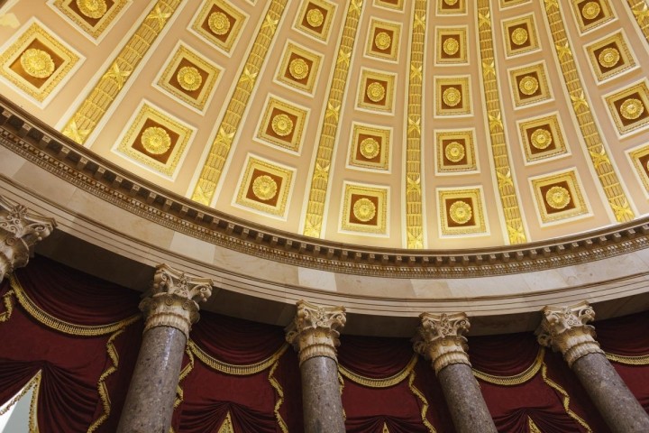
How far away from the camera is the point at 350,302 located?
10.8 meters

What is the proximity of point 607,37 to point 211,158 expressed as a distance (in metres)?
11.5

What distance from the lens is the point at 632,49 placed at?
14133mm

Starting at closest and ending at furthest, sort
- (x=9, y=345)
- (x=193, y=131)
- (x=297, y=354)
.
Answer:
(x=9, y=345) → (x=297, y=354) → (x=193, y=131)

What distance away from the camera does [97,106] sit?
10977mm

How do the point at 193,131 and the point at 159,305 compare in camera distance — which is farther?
the point at 193,131

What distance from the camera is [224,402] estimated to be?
29.9ft

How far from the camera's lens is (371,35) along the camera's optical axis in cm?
1491

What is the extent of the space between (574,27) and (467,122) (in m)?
4.01

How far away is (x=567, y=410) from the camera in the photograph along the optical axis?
10.2 m

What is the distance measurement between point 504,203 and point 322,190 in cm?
503

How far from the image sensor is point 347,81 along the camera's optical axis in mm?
14523

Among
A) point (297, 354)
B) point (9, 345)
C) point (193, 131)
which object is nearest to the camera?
point (9, 345)

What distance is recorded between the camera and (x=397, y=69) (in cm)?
1500

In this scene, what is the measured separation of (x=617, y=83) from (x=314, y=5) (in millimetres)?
8730

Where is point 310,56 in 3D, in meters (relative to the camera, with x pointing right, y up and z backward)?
(-0.39, 4.50, -14.37)

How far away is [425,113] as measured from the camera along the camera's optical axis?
586 inches

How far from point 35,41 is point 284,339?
7.99 m

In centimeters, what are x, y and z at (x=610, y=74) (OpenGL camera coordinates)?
(802, 398, -1431)

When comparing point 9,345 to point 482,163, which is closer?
point 9,345

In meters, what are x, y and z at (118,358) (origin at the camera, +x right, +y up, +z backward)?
(-3.53, -2.43, -8.75)

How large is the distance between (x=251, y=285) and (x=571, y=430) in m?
6.85

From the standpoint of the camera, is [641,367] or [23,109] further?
[641,367]
